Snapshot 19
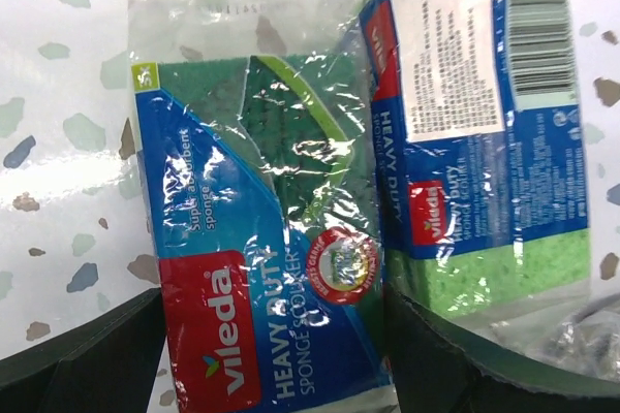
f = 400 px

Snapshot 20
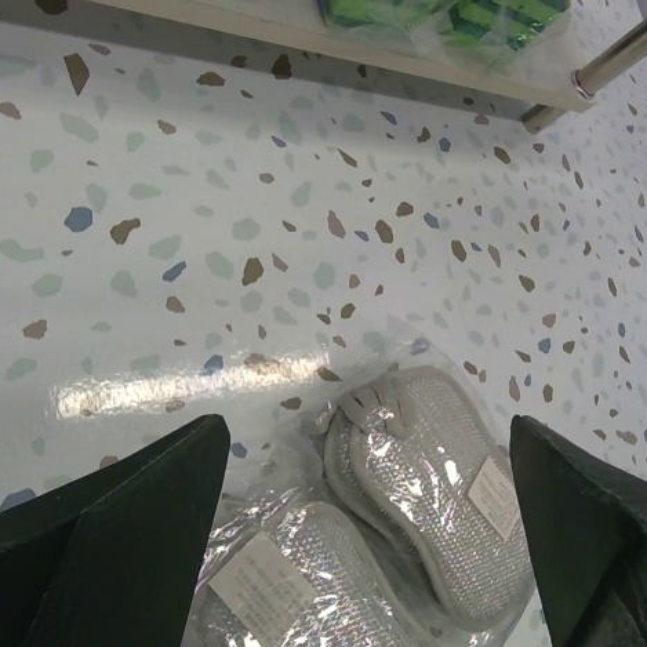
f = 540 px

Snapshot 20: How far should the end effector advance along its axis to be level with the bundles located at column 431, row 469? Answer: ~6.0 cm.
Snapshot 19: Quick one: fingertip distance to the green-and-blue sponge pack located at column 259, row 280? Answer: ~2.5 cm.
